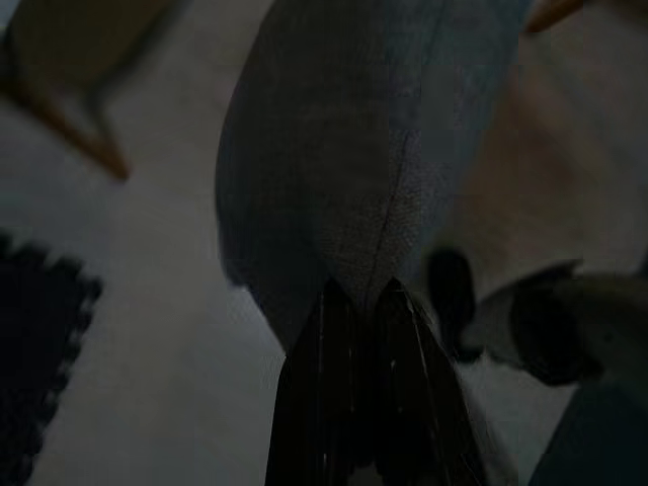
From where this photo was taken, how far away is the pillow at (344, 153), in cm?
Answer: 10.3 centimetres, roughly.
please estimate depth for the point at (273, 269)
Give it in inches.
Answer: The depth is 5.1 inches.
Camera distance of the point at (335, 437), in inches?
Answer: About 2.5 inches.
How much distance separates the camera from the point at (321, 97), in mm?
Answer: Maybe 115 millimetres.
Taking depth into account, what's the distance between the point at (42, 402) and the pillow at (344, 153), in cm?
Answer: About 68.1 centimetres.
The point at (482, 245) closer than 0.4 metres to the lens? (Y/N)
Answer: N
